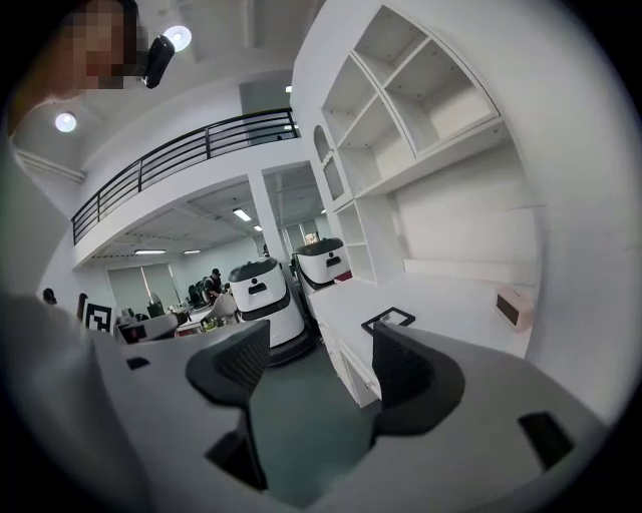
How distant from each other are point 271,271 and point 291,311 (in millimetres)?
443

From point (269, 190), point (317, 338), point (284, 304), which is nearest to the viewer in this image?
point (284, 304)

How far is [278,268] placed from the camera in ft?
4.795

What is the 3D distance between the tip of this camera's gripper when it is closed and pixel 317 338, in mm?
1795

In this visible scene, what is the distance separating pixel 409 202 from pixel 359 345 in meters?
0.797

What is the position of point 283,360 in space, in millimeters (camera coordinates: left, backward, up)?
(376, -1298, -1087)

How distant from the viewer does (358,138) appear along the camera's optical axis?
0.696m

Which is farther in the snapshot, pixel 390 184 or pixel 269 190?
pixel 269 190

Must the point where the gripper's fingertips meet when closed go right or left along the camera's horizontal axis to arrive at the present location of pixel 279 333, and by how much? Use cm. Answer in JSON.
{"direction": "left", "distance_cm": 39.0}

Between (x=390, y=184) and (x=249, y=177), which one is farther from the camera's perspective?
(x=249, y=177)

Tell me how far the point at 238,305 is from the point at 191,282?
191.38 inches

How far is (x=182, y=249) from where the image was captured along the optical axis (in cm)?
371.7

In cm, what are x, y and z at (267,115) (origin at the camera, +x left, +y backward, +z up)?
(96.6, -209.5, 244.2)

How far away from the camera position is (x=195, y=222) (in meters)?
3.020

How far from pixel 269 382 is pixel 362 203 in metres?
1.657

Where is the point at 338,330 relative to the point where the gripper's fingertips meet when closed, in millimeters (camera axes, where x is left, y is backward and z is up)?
(-73, -425, -245)

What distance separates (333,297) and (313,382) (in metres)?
0.847

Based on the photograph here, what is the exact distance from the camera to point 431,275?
689 millimetres

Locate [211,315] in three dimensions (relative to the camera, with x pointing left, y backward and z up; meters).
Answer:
(1.318, -1.506, -0.766)

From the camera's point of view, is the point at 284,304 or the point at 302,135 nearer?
the point at 284,304

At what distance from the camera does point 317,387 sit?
0.965m

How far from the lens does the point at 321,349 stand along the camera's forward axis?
1418 mm

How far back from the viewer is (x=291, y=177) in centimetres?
271.5

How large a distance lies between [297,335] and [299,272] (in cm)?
67.9

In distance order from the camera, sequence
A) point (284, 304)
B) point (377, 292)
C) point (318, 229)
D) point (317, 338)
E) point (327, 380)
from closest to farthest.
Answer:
point (377, 292), point (327, 380), point (284, 304), point (317, 338), point (318, 229)

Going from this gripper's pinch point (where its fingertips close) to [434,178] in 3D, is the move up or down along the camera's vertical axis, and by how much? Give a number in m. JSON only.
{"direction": "up", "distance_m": 0.406}

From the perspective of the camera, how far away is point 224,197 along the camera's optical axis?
2.651 m
